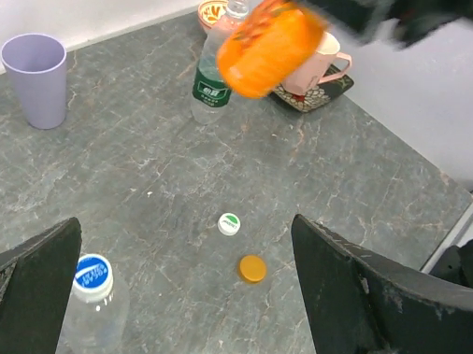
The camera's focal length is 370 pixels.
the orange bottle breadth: 6.0 cm
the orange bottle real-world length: 8.8 cm
